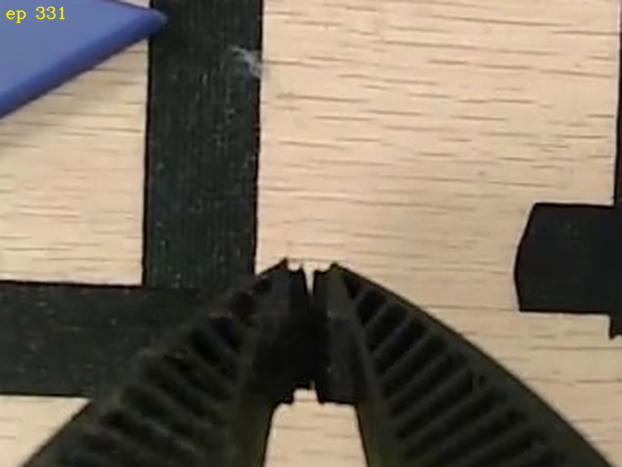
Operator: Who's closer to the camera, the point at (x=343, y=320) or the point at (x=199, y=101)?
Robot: the point at (x=343, y=320)
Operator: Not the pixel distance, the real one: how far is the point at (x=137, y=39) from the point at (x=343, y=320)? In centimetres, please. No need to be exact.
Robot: 6 centimeters
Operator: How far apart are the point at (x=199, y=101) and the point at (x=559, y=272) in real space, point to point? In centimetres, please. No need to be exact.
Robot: 7 centimeters
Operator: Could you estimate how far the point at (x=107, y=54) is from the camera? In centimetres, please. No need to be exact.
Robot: 14 centimeters
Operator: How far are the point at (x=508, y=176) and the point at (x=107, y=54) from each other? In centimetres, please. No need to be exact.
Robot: 7 centimeters
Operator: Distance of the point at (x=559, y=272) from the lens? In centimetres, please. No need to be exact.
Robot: 15 centimeters
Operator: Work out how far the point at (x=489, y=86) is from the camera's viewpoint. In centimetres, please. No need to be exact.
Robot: 15 centimeters
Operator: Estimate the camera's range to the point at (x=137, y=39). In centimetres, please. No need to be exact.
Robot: 15 centimeters
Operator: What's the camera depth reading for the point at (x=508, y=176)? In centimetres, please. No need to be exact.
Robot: 15 centimeters
